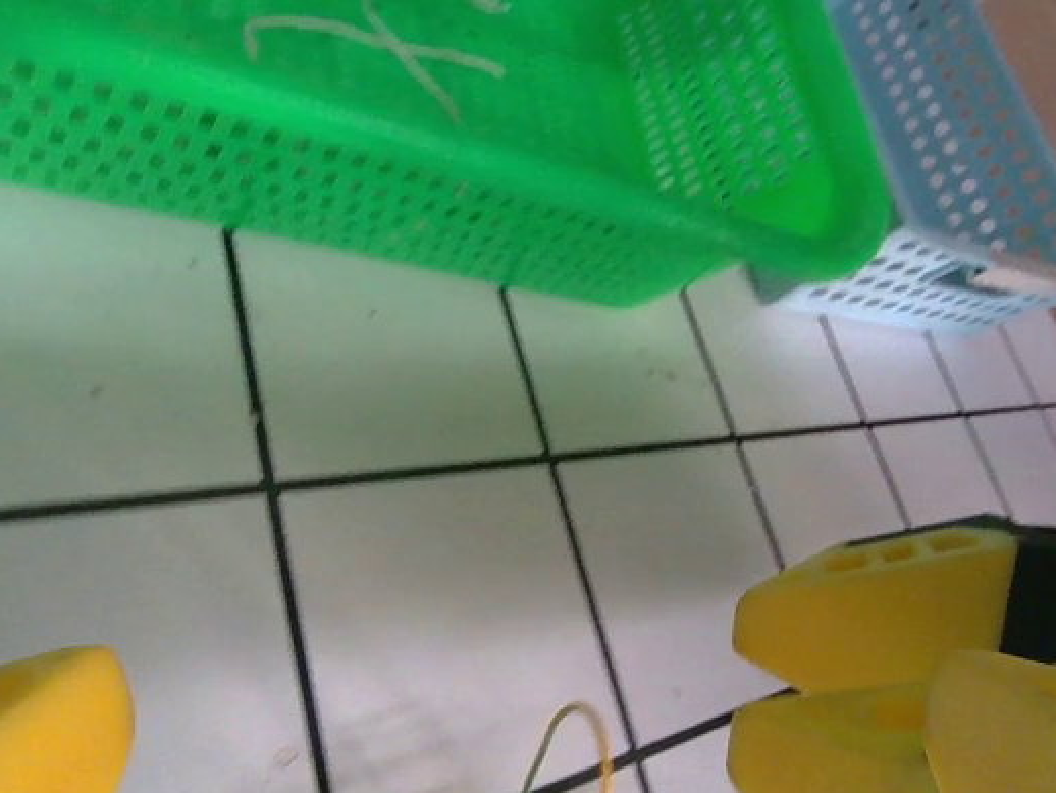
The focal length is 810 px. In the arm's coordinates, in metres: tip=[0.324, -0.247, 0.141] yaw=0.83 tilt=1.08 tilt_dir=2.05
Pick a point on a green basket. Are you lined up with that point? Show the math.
Green basket: at (669, 135)
Where the gripper would land if lowered straight down: (221, 770)
Error right in the picture: about 0.141 m
Error up in the picture: about 0.259 m
Picture right, in the arm's axes = (cos(yaw), sin(yaw)) = (cos(0.83), sin(0.83)) = (0.675, 0.738)
Picture up, in the arm's axes = (-sin(yaw), cos(yaw)) = (-0.738, 0.675)
Move = error right * picture right + error up * picture up = 0.141 * (0.675, 0.738) + 0.259 * (-0.738, 0.675) = (-0.096, 0.279) m
Goal = tip + move = (0.324, -0.247) + (-0.096, 0.279) = (0.228, 0.032) m
Distance to move = sqrt((-0.096)^2 + 0.279^2) = 0.295 m
Lined up (within 0.02 m)? 0.295 >= 0.02, so no
